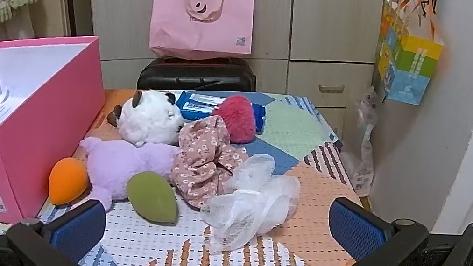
1. Please estimate how far the panda plush near (151, 119) lies from the pink tote bag near (202, 20). A rough figure will do. Tell me briefly.
723 mm or so.
2. Identify the one closer to the camera: the pink tote bag near (202, 20) or the orange sponge near (67, 181). Answer in a sentence.
It looks like the orange sponge is nearer.
3. How wide must the gripper open to fit around the green sponge near (153, 198)? A rough figure will do. Tell me briefly.
About 42 mm.
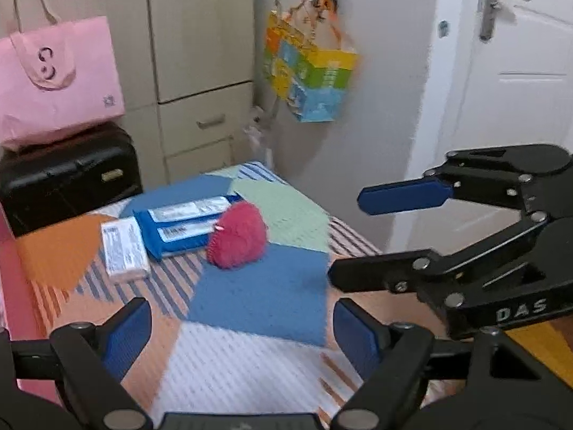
4. Please estimate how far the white pack near (125, 251) lies from the patchwork-covered table near (261, 299). A rough figure will do. Tell me briefly.
140 mm or so.
5. Identify the one closer to the camera: the blue tissue pack near (181, 224) or the colourful bag near (309, 70). Answer in a sentence.
It looks like the blue tissue pack is nearer.
